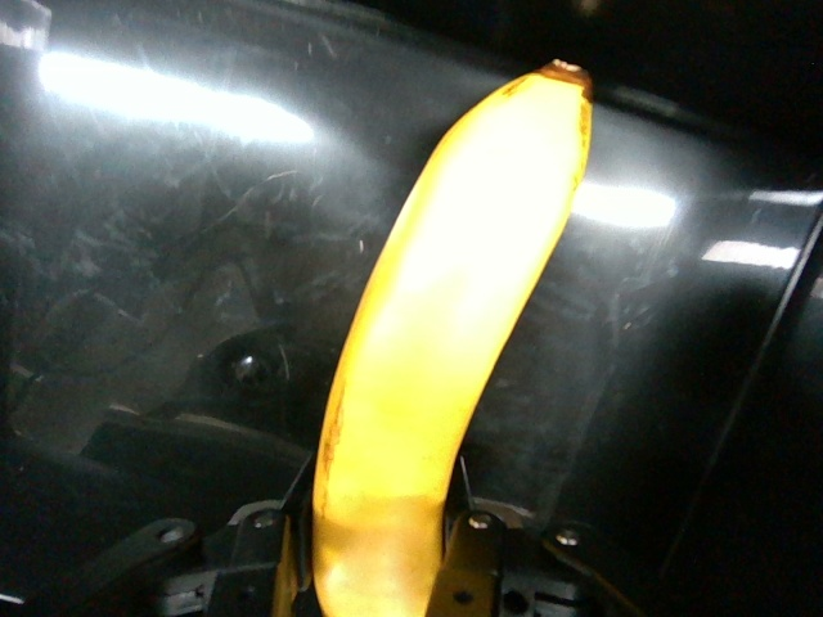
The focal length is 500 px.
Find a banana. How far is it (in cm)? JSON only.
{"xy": [449, 336], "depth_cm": 11.6}
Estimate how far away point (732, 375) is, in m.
0.152
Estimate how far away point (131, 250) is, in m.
0.151
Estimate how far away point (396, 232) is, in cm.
12.2
